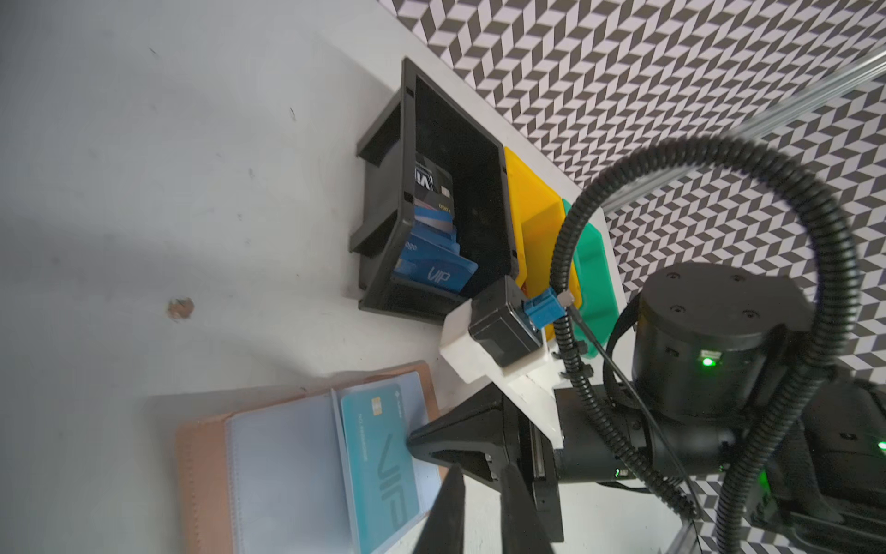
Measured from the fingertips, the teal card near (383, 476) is 0.149 meters away.
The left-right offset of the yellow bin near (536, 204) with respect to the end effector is 0.091 meters right.
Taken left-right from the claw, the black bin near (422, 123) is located 0.041 meters left.
